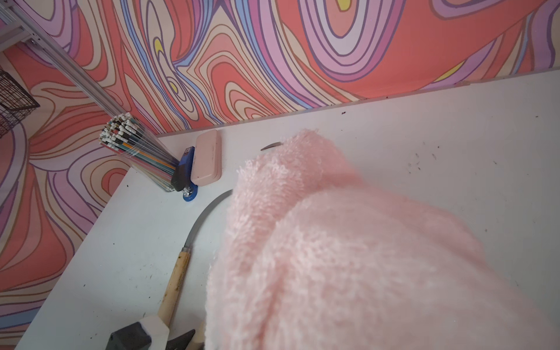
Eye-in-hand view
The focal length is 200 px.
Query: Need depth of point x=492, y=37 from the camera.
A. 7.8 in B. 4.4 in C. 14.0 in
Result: C.
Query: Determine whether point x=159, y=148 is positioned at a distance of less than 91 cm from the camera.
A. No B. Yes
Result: B.
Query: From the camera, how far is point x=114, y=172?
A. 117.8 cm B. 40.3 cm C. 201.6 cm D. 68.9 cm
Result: D.
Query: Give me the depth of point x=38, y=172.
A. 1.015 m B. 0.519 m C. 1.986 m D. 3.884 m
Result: B.
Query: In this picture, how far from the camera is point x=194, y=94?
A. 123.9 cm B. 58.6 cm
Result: B.
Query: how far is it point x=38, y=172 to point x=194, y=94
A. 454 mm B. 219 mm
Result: A.
